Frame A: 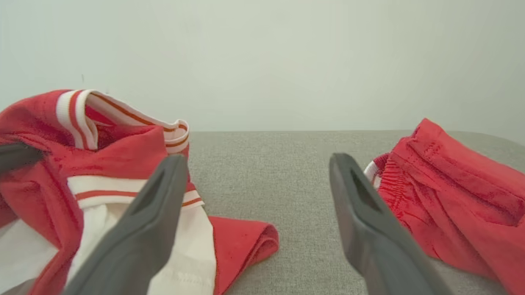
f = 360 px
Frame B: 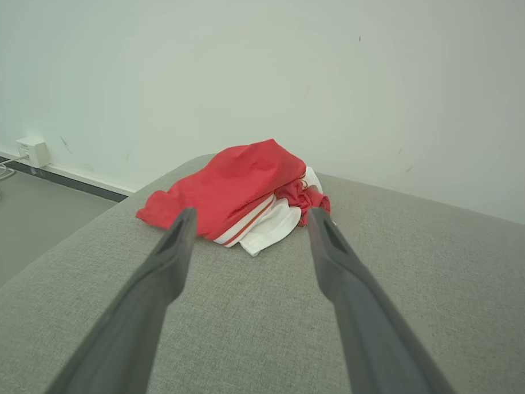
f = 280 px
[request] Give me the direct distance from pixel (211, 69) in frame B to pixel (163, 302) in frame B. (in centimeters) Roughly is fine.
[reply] 65 cm
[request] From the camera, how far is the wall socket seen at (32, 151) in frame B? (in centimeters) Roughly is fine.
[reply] 89 cm
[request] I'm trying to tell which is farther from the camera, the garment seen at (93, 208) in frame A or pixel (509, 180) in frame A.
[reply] pixel (509, 180) in frame A
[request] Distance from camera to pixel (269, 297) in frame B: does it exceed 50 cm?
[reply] no
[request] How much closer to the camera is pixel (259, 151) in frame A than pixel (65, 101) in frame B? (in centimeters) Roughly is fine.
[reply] 37 cm
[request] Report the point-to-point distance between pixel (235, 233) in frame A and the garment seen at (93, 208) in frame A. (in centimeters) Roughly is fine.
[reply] 10 cm
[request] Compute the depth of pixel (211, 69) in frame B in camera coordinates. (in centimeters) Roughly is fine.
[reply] 63 cm
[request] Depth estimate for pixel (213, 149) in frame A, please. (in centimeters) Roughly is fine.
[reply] 43 cm
